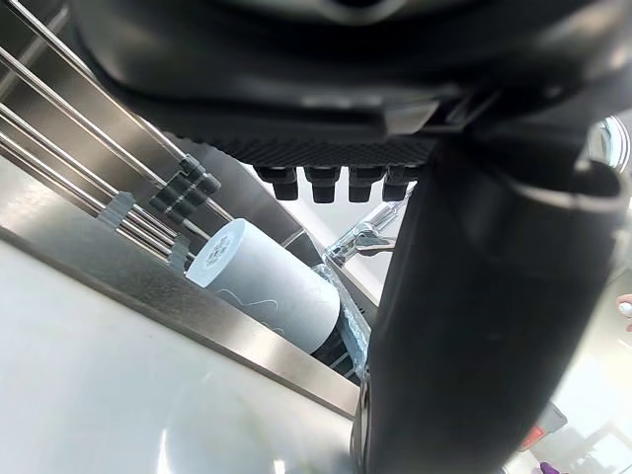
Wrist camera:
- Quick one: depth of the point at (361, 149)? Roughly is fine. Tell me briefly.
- Somewhere near 6 cm.
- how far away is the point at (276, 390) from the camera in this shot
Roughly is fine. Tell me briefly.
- Close to 11 cm.
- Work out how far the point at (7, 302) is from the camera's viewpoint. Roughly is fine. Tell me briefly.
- Close to 5 cm.
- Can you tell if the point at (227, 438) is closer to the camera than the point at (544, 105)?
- nope
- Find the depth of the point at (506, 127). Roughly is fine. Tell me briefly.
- Roughly 4 cm.
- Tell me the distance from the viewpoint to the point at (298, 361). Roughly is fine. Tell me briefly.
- Its depth is about 13 cm.
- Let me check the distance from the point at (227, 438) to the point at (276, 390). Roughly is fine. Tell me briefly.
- The distance is about 3 cm.
